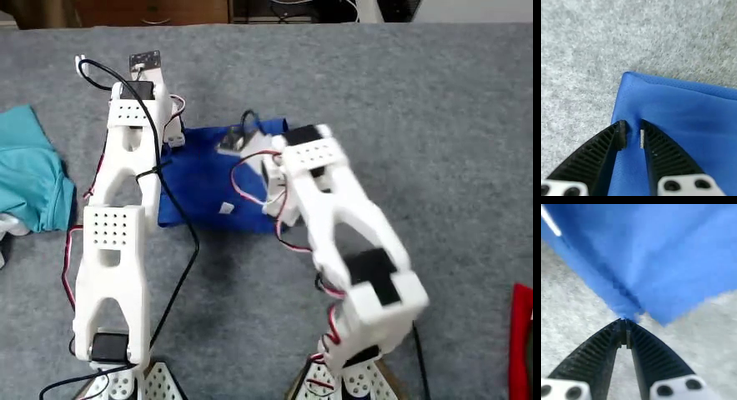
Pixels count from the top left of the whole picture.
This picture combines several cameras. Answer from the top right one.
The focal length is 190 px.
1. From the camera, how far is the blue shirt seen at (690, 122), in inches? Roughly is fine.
5 in, roughly.
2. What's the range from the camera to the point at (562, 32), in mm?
I'd estimate 109 mm.
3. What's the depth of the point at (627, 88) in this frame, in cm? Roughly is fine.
Maybe 11 cm.
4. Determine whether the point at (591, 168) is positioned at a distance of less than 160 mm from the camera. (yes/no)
Yes
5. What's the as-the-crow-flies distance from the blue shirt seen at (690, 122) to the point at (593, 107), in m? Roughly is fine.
approx 0.06 m
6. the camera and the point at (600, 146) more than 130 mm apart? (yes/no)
No
